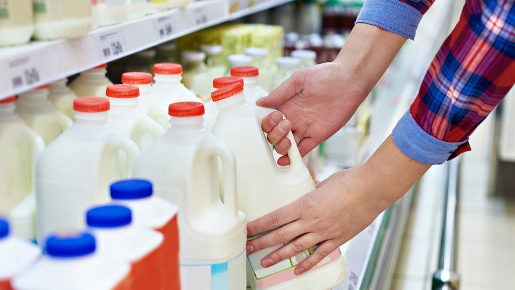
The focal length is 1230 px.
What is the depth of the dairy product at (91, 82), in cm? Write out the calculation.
Opposite edges: (70, 83), (112, 83)
Real size ≈ 5.7 cm
Size in the image = 112 − 70 = 42 px
Depth = focal length × real size ÷ size in the image = 1230 × 5.7 ÷ 42 = 166.9 cm
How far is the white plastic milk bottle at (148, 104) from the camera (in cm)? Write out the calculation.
Opposite edges: (125, 72), (168, 127)
Real size ≈ 9.2 cm
Size in the image = √((168 − 125)² + (127 − 72)²) = 70 px
Depth = focal length × real size ÷ size in the image = 1230 × 9.2 ÷ 70 = 161.7 cm
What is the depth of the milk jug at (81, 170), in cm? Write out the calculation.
Opposite edges: (112, 124), (37, 242)
Real size ≈ 15.5 cm
Size in the image = √((112 − 37)² + (242 − 124)²) = 140 px
Depth = focal length × real size ÷ size in the image = 1230 × 15.5 ÷ 140 = 136.2 cm
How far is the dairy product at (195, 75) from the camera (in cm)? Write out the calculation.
Opposite edges: (200, 51), (201, 99)
Real size ≈ 7.9 cm
Size in the image = √((201 − 200)² + (99 − 51)²) = 48 px
Depth = focal length × real size ÷ size in the image = 1230 × 7.9 ÷ 48 = 202.4 cm
